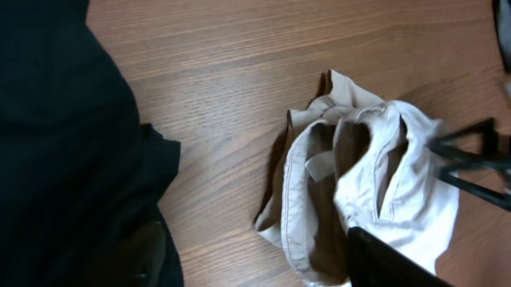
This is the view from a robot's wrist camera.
* **the black garment at x=55, y=143 lateral position vs fingertips:** 0.204 metres left
* **forward distance from fingertips along the approach axis to the black garment at x=55, y=143:** 0.163 metres
